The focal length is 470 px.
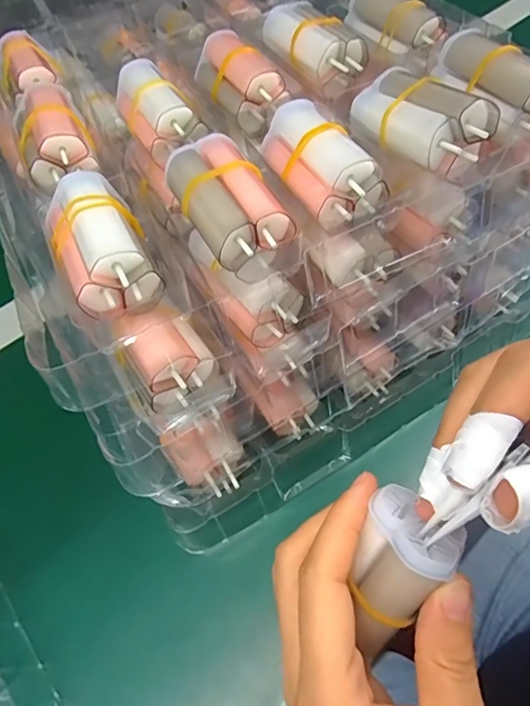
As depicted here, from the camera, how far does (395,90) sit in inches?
8.73

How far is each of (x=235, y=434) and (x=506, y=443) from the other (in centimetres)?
14.4

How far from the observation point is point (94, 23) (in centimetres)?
39.1

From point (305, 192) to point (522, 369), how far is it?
0.385 ft

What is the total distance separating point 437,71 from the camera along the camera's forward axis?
251 mm

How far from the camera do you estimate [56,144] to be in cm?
23.9

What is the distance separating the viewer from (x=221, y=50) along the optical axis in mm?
272

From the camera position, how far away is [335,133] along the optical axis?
0.203 m

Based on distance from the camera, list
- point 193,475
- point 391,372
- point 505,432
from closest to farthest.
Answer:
point 505,432
point 193,475
point 391,372

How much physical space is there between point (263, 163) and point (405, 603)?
0.206m

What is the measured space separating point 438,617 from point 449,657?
1.2 centimetres

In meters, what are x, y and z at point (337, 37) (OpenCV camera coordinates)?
(0.040, -0.173, 0.260)

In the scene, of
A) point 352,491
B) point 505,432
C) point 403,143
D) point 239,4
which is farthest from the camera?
point 239,4

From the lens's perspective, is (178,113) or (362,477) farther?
(178,113)

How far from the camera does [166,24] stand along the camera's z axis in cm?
40.5

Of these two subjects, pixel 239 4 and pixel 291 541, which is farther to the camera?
pixel 239 4

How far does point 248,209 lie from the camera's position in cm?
19.1

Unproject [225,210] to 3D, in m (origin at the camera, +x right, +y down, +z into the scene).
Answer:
(-0.016, -0.058, 0.192)

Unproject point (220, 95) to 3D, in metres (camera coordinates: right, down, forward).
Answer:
(-0.025, -0.146, 0.268)

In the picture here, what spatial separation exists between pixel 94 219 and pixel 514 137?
0.204 meters

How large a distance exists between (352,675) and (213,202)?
177 mm

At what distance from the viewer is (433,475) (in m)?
0.162
